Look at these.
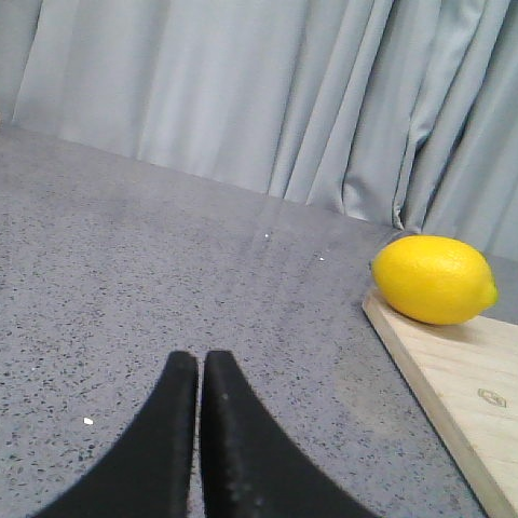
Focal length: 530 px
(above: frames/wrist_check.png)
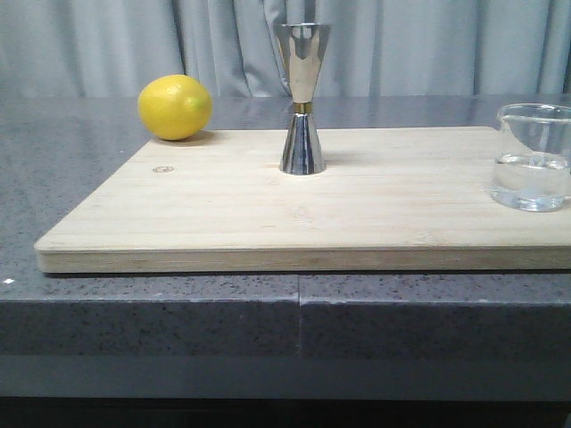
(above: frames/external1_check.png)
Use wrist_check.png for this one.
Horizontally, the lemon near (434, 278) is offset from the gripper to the right.
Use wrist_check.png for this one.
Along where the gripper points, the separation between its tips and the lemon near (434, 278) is 25.3 centimeters.
